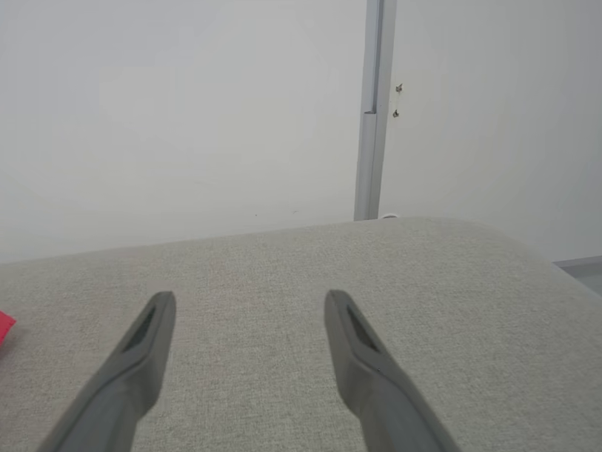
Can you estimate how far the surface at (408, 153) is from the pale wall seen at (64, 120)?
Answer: 22.5 in
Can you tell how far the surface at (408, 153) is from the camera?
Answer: 27.9 in
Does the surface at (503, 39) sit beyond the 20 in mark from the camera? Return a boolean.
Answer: true
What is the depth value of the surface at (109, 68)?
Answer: 18.5 in
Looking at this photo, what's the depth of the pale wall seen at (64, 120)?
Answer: 18.8 in
